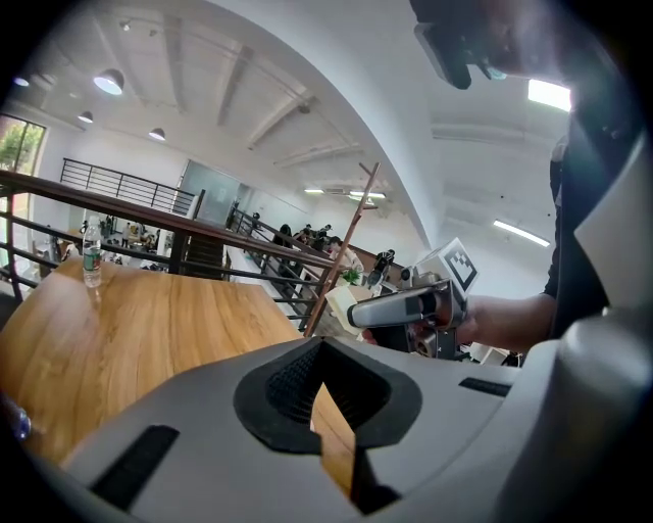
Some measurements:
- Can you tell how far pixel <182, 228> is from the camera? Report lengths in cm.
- 58.1 centimetres from the camera.
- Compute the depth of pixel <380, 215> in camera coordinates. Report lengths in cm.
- About 461.0 centimetres from the camera.
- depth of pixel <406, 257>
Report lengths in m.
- That's 3.930 metres.
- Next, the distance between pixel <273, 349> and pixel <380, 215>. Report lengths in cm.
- My estimate is 509.8 centimetres.
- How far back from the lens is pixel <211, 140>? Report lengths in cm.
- Estimated at 342.0 centimetres.
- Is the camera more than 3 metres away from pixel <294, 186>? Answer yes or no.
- yes
